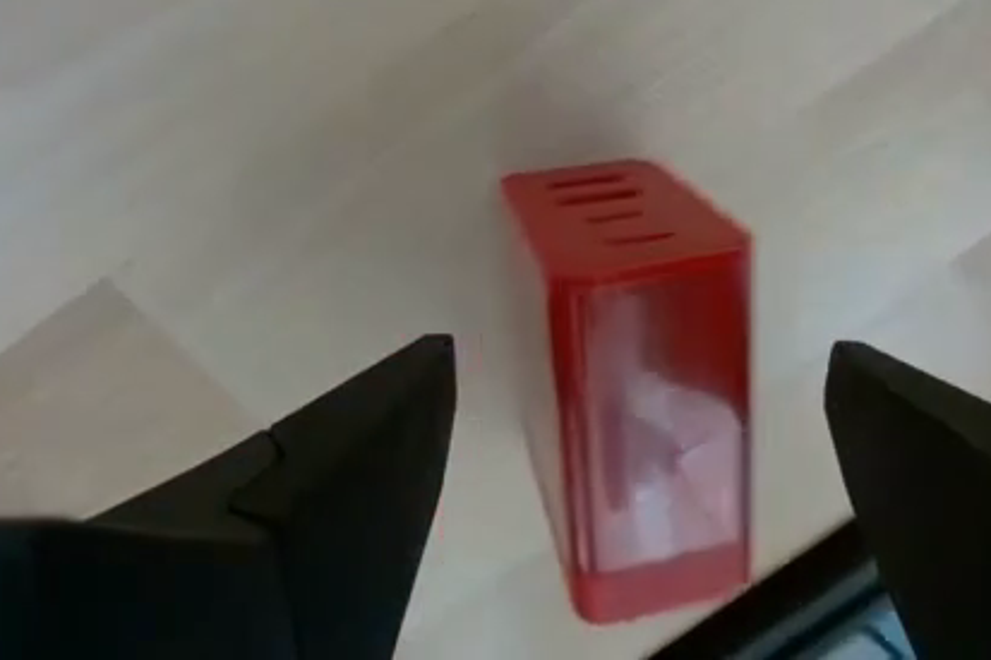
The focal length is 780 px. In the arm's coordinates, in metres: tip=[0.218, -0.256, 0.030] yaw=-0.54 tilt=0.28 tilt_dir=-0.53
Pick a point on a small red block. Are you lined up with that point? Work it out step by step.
Small red block: at (634, 385)
Where the gripper would land: (638, 371)
Gap right in the image ≈ -0.003 m
Gap up in the image ≈ 0.003 m
Image right, in the arm's axes = (cos(yaw), sin(yaw)) = (cos(-0.54), sin(-0.54)) = (0.858, -0.514)
Image up, in the arm's axes = (-sin(yaw), cos(yaw)) = (0.514, 0.858)
Move = gap right × image right + gap up × image up = -0.003 × (0.858, -0.514) + 0.003 × (0.514, 0.858) = (-0.001, 0.004) m
Goal = tip + move = (0.218, -0.256) + (-0.001, 0.004) = (0.217, -0.252) m
Length of the move = √((-0.001)² + 0.004²) = 0.004 m
Lined up (within 0.02 m)? 0.004 < 0.02, so yes
